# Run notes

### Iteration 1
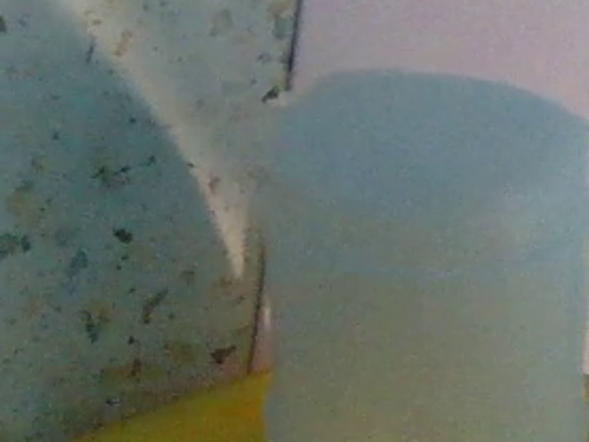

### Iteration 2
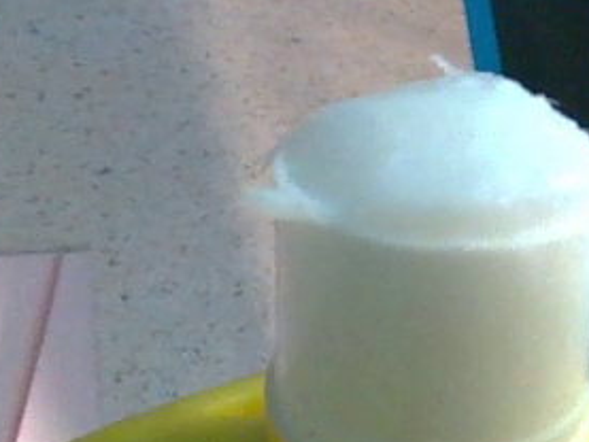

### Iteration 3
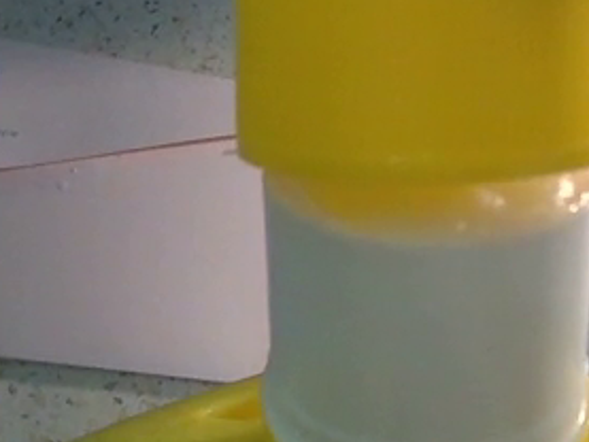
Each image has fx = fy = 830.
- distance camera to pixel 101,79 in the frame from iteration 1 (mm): 78
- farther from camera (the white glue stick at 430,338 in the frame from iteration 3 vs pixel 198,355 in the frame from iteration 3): pixel 198,355 in the frame from iteration 3
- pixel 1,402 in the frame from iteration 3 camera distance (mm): 266
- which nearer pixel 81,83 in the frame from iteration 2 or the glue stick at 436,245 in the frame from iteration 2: glue stick at 436,245 in the frame from iteration 2
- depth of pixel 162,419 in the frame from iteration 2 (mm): 84
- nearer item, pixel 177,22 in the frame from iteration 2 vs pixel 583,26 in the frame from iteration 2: pixel 177,22 in the frame from iteration 2
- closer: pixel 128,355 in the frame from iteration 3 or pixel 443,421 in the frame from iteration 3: pixel 443,421 in the frame from iteration 3
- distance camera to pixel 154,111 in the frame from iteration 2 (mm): 447
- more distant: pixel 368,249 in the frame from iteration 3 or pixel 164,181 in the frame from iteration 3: pixel 164,181 in the frame from iteration 3
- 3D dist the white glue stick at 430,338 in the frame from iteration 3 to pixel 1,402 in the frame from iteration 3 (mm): 235
